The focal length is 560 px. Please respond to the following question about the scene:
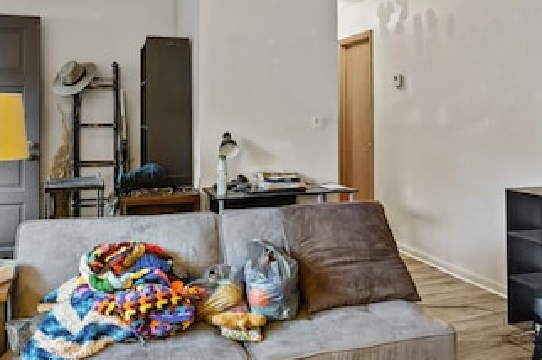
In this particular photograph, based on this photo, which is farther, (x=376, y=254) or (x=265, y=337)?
(x=376, y=254)

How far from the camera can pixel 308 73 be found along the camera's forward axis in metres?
4.19

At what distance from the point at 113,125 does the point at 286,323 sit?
342 cm

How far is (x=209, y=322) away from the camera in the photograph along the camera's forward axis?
2.29 meters

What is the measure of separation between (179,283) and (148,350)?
301 mm

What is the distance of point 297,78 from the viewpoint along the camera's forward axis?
416 cm

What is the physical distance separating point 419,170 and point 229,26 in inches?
82.4

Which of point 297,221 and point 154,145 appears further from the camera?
point 154,145

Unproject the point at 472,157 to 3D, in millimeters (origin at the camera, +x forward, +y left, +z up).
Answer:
(4124, -1528, 176)

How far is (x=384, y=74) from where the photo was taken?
5290mm

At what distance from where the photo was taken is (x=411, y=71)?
15.8 ft

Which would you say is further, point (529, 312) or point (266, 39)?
point (266, 39)

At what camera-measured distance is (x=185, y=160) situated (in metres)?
4.33

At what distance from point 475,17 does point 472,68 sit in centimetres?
38

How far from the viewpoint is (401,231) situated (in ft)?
17.2

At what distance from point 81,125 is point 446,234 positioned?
131 inches

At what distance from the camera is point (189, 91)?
4272 mm

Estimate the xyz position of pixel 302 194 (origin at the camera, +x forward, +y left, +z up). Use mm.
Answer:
(3814, -218, -90)

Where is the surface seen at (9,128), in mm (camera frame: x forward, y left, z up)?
(2234, 1021, 208)

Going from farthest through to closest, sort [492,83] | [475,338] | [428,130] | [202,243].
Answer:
[428,130], [492,83], [475,338], [202,243]

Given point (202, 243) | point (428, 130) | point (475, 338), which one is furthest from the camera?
point (428, 130)

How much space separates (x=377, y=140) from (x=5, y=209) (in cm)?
341

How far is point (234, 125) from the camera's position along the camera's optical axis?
4.03 metres
